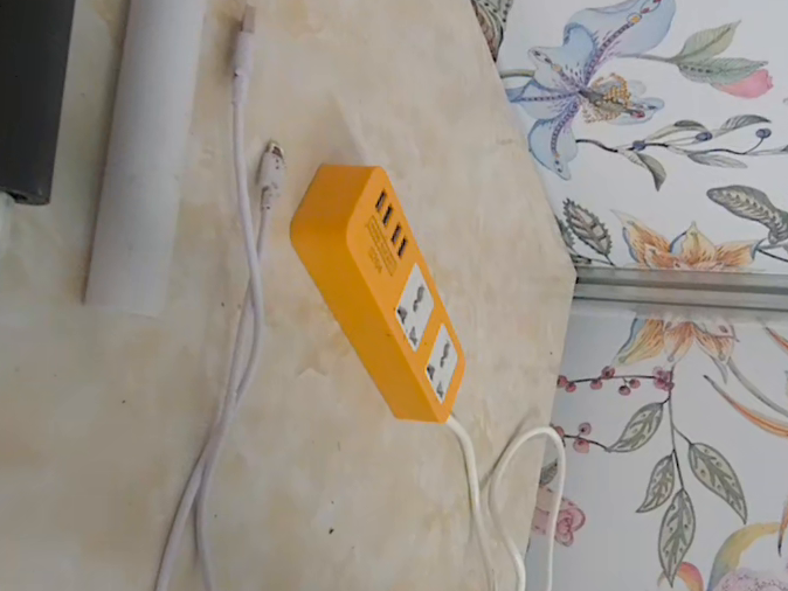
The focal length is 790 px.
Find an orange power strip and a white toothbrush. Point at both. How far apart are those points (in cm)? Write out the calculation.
Orange power strip: at (346, 231), depth ≈ 35.8 cm
White toothbrush: at (128, 279), depth ≈ 25.7 cm
Offset in the image plane ≈ 6.0 cm
Depth offset = 35.8 - 25.7 = 10.1 cm
Total distance = √(offset in the image plane² + depth offset²) = √(6.0² + 10.1²) = 11.7 cm
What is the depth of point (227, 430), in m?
0.327
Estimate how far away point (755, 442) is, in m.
0.821
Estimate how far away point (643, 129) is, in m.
0.680
